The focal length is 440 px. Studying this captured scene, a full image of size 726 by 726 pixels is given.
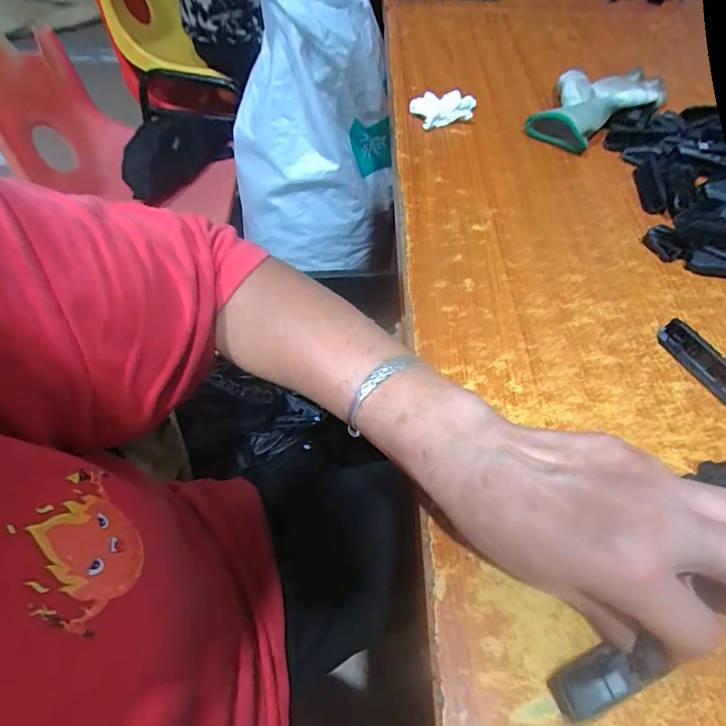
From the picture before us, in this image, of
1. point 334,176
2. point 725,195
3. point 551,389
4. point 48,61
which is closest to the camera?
point 551,389

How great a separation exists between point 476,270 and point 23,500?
1.119 feet

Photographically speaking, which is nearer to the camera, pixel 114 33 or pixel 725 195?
pixel 725 195

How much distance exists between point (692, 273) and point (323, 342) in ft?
1.141

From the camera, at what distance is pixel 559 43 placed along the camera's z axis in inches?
26.03

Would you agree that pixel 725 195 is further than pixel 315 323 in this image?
Yes

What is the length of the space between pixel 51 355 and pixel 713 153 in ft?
1.937

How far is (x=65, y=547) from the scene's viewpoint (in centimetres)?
19.0

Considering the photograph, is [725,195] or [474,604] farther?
[725,195]

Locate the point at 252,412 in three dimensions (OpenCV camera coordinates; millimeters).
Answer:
(-181, 81, 721)

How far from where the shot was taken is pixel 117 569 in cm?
20.5

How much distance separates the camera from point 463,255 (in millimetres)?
394

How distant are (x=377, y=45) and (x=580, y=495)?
2.551ft

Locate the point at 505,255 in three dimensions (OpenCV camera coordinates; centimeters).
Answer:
(12.8, -9.6, 39.3)

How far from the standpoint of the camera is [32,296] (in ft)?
0.603

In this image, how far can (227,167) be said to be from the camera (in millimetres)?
1000

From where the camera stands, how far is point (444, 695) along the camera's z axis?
0.218 m

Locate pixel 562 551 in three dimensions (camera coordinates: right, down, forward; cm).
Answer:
(8.3, 7.9, 18.4)

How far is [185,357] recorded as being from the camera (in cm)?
26.7

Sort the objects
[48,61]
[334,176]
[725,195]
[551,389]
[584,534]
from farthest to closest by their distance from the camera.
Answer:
[48,61] → [334,176] → [725,195] → [551,389] → [584,534]

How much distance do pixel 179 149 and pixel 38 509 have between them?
0.975 meters

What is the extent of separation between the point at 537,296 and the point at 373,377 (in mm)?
198

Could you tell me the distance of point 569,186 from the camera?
459 mm
